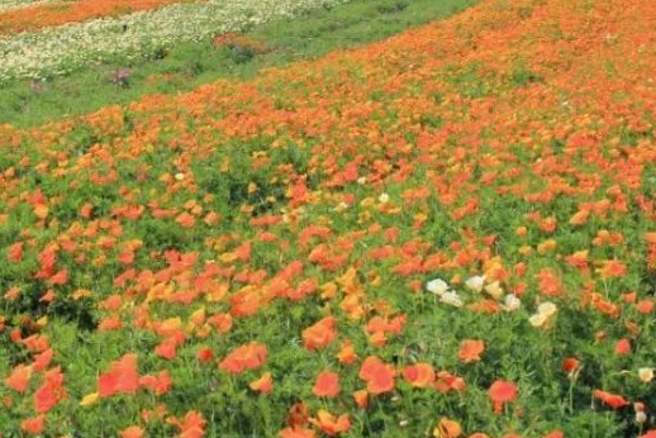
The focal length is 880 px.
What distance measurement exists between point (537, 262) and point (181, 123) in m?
6.20

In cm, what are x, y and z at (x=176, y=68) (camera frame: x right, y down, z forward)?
(-289, -287, 1678)

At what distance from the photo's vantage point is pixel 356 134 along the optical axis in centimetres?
927

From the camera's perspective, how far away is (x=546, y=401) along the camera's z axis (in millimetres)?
3609

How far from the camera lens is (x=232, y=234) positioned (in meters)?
6.79

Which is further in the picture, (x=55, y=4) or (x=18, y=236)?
(x=55, y=4)

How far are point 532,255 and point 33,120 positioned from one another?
347 inches

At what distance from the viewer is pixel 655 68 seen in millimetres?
12005

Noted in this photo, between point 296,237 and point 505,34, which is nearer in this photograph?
point 296,237

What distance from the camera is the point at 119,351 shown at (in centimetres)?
445

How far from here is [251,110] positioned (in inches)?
435

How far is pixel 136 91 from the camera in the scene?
1452cm

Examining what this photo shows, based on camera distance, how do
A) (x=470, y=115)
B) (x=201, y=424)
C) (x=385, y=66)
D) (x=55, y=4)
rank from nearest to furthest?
(x=201, y=424) → (x=470, y=115) → (x=385, y=66) → (x=55, y=4)

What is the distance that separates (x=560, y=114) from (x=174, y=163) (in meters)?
4.05

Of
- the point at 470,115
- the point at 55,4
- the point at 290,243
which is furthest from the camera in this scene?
the point at 55,4

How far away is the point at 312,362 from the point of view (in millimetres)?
3917

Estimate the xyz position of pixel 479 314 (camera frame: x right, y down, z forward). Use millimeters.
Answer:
(718, 450, 4224)

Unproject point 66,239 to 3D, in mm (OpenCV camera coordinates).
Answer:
(-1892, 145, 6493)

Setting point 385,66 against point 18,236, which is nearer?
point 18,236

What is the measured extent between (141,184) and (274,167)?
1272 millimetres

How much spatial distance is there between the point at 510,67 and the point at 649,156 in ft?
19.8

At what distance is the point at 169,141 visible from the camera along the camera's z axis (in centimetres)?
957

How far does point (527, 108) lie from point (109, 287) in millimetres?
5595
